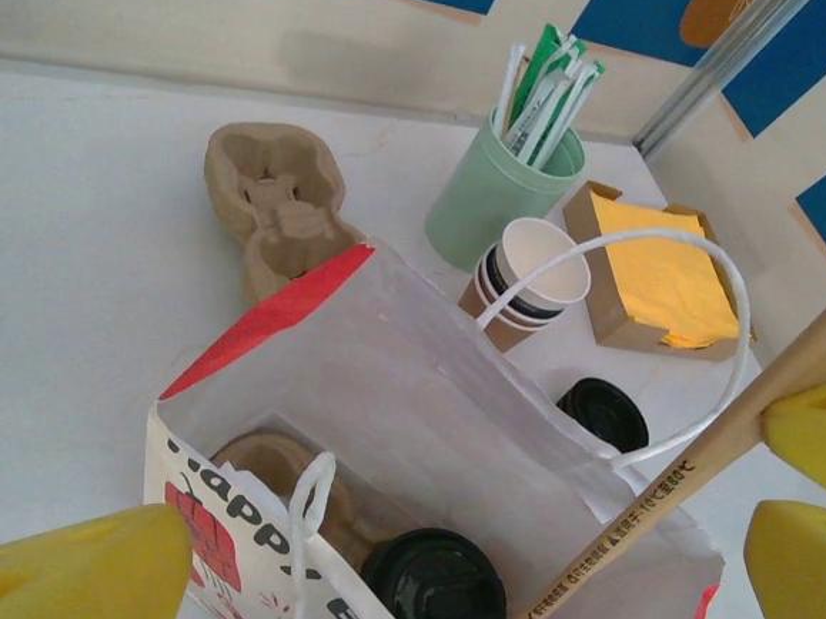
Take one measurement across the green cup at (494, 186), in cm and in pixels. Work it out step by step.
Actual span ≈ 9.5 cm
Edges: (459, 165), (542, 216)
Span in the image = √((542 − 459)² + (216 − 165)²) = 97 px
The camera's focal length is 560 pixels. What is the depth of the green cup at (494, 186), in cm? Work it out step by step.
Depth = focal length × actual span ÷ span in the image = 560 × 9.5 ÷ 97 = 54.8 cm
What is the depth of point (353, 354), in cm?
30.9
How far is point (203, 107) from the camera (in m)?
0.574
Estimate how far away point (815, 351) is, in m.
0.121
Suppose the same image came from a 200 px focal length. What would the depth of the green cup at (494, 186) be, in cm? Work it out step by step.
Depth = focal length × actual span ÷ span in the image = 200 × 9.5 ÷ 97 = 19.6 cm
